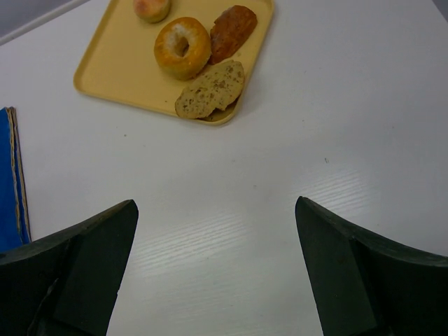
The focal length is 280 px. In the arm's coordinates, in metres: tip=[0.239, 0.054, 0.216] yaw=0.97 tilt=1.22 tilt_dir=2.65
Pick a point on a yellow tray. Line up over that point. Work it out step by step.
Yellow tray: at (111, 69)
Spot straight below the gripper: (270, 237)
Error right in the image ≈ -0.245 m
Error up in the image ≈ 0.280 m
Image right, in the arm's axes = (cos(yaw), sin(yaw)) = (cos(0.97), sin(0.97)) = (0.565, 0.825)
Image up, in the arm's axes = (-sin(yaw), cos(yaw)) = (-0.825, 0.565)
Move = error right · image right + error up · image up = -0.245 · (0.565, 0.825) + 0.280 · (-0.825, 0.565) = (-0.369, -0.044) m
New position = tip + move = (0.239, 0.054) + (-0.369, -0.044) = (-0.130, 0.010) m
Length of the move = √((-0.369)² + (-0.044)²) = 0.372 m
Lined up before moving (within 0.02 m)? 0.372 ≥ 0.02, so no
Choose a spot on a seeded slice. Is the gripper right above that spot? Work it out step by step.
Seeded slice: at (210, 90)
Spot straight below the gripper: (270, 237)
Error right in the image ≈ -0.060 m
Error up in the image ≈ 0.183 m
Image right, in the arm's axes = (cos(yaw), sin(yaw)) = (cos(0.97), sin(0.97)) = (0.565, 0.825)
Image up, in the arm's axes = (-sin(yaw), cos(yaw)) = (-0.825, 0.565)
Move = error right · image right + error up · image up = -0.060 · (0.565, 0.825) + 0.183 · (-0.825, 0.565) = (-0.185, 0.054) m
New position = tip + move = (0.239, 0.054) + (-0.185, 0.054) = (0.054, 0.108) m
Length of the move = √((-0.185)² + 0.054²) = 0.193 m
Lined up (within 0.02 m)? 0.193 ≥ 0.02, so no
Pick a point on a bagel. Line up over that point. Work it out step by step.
Bagel: at (182, 47)
Spot straight below the gripper: (270, 237)
Error right in the image ≈ -0.105 m
Error up in the image ≈ 0.268 m
Image right, in the arm's axes = (cos(yaw), sin(yaw)) = (cos(0.97), sin(0.97)) = (0.565, 0.825)
Image up, in the arm's axes = (-sin(yaw), cos(yaw)) = (-0.825, 0.565)
Move = error right · image right + error up · image up = -0.105 · (0.565, 0.825) + 0.268 · (-0.825, 0.565) = (-0.280, 0.065) m
New position = tip + move = (0.239, 0.054) + (-0.280, 0.065) = (-0.041, 0.119) m
Length of the move = √((-0.280)² + 0.065²) = 0.287 m
Lined up before moving (within 0.02 m)? 0.287 ≥ 0.02, so no
